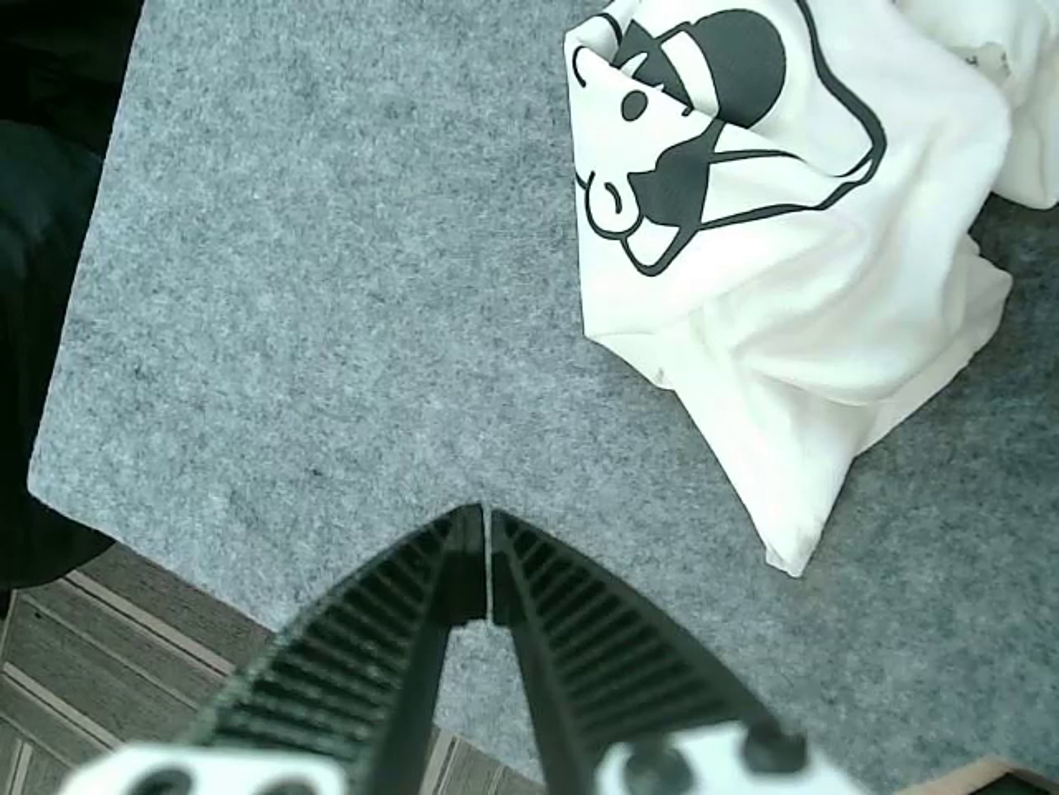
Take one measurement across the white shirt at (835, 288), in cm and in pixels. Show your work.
True size ~ 13.3 cm
Opposite edges: (581, 288), (1010, 288)
Size in the image = 1010 - 581 = 429 px
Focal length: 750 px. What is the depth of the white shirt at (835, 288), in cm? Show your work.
Distance from the camera = focal length * true size / size in the image = 750 * 13.3 / 429 = 23.3 cm
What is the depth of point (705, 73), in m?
0.230
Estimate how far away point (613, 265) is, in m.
0.246
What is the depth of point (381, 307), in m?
0.317
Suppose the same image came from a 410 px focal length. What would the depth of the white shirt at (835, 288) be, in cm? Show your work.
Distance from the camera = focal length * true size / size in the image = 410 * 13.3 / 429 = 12.7 cm
